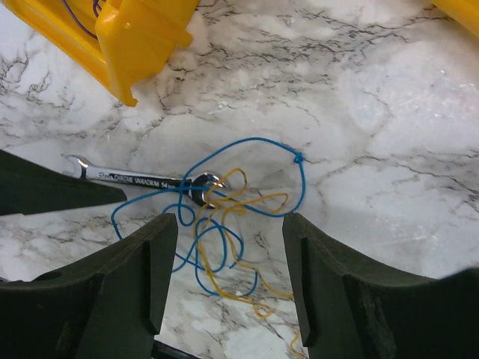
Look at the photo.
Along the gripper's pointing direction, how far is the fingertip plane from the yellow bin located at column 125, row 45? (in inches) 3 inches.
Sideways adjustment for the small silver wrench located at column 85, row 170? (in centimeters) Left 13 centimeters.
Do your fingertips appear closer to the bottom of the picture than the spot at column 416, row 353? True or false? False.
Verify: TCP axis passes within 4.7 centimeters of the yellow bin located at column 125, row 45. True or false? False.
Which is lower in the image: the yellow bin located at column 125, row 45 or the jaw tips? The jaw tips.
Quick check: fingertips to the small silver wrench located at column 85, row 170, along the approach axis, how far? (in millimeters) 87 millimeters.
